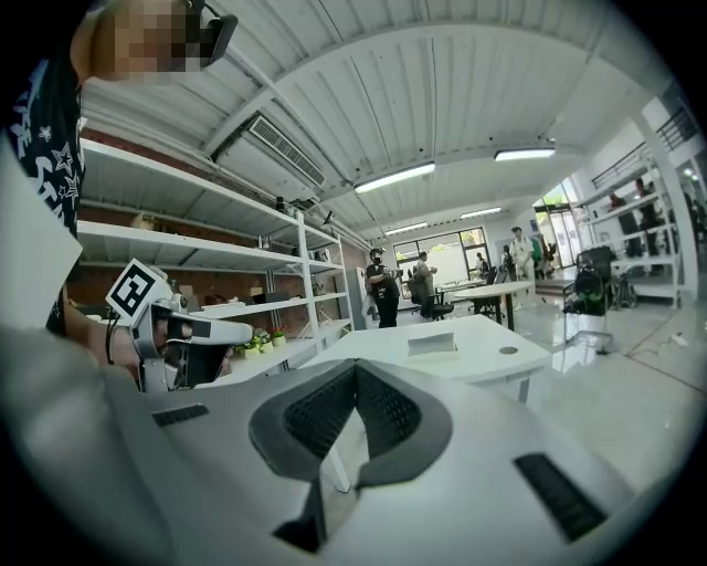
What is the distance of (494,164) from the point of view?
218.7 centimetres

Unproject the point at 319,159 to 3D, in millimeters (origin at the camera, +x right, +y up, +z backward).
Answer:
(-512, 1716, -2077)

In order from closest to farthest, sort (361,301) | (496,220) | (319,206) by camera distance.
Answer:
(319,206) → (361,301) → (496,220)

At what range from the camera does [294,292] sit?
2.425 meters

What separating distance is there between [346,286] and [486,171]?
11.628 ft

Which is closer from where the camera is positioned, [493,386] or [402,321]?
[493,386]

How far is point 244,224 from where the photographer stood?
1.510 metres

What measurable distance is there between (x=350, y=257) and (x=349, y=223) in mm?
1005

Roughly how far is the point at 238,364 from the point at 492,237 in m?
6.489

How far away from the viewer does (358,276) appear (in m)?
3.429

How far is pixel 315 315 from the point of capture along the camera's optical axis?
5.675 feet

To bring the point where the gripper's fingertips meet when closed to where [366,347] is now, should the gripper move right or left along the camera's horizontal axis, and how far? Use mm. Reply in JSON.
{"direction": "right", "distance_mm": 57}

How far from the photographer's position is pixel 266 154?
62.26 inches

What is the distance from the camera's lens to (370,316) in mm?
3663

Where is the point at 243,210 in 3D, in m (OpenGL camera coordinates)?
(-0.979, 0.598, -1.242)

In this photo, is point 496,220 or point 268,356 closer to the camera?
point 268,356

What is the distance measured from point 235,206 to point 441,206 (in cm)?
430.9

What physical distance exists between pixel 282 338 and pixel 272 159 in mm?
1965

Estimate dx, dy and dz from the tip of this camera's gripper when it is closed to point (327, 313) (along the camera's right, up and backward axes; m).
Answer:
(-0.541, -0.628, -3.108)

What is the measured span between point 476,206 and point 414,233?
2.062 m

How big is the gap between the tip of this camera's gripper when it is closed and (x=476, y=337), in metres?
0.672

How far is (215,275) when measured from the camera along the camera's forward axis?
136.1 centimetres

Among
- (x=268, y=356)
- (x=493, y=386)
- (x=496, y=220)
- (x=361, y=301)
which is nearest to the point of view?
(x=493, y=386)

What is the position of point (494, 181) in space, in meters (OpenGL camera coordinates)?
(3.091, 2.159, -2.751)

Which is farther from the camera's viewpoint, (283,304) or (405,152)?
(405,152)

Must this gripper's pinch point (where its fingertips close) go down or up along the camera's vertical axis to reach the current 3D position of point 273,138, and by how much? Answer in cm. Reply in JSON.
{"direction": "up", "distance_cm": 148.6}

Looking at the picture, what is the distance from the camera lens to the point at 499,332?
1.675ft
